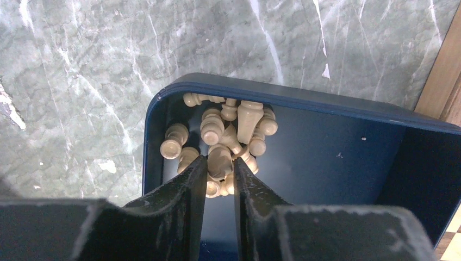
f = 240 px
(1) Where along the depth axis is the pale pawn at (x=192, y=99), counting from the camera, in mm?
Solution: 157 mm
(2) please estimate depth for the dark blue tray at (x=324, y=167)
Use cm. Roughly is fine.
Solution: 19 cm
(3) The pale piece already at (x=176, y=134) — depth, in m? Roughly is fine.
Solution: 0.16 m
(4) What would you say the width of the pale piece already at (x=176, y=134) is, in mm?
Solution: 12 mm
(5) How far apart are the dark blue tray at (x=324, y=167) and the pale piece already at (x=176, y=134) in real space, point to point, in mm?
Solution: 120 mm
